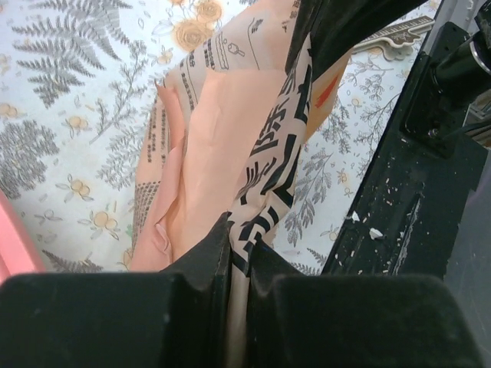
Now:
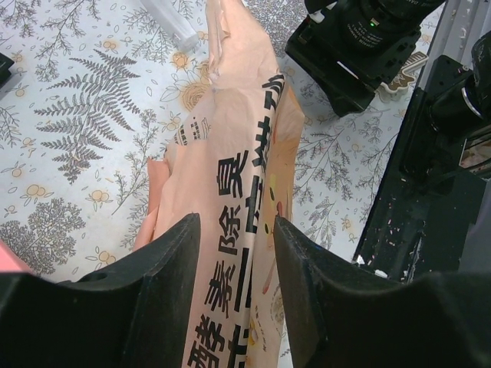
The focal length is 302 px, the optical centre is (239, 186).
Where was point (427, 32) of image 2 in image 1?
[434, 0]
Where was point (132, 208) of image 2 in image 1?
[112, 139]
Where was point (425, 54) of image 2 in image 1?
[431, 18]
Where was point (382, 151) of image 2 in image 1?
[383, 109]
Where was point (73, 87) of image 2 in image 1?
[57, 9]
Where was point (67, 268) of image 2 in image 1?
[34, 195]
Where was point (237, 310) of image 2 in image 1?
moved
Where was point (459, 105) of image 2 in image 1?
[465, 65]
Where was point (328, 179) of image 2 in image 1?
[326, 130]
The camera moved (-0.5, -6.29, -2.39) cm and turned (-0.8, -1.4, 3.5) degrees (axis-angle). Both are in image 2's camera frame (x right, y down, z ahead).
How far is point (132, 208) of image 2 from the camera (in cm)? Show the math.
Match in image 1: (112, 139)
Lens distortion: small
Without the rotation = (112, 139) rotated by (0.8, 1.4, -3.5) degrees = (118, 143)
Shift in y = 143 - 208 = -65 px
Pixels from centre = 143 - 186 = -43 px
Depth = (focal length · move down - pixels from centre · move ahead) / shift = (302 · (-6.29) - (-43) · (-2.39)) / (-65) = (-1899.58 - 102.77) / (-65) = -2002.35 / (-65) = 30.8 cm
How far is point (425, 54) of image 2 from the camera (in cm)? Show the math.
Match in image 1: (431, 18)
Lens distortion: small
Without the rotation = (431, 18) rotated by (0.8, 1.4, -3.5) degrees = (432, -2)
Shift in y = -2 - 54 = -56 px
Pixels from centre = -2 - 186 = -188 px
Depth = (focal length · move down - pixels from centre · move ahead) / shift = (302 · (-6.29) - (-188) · (-2.39)) / (-56) = (-1899.58 - 449.32) / (-56) = -2348.9 / (-56) = 41.9 cm
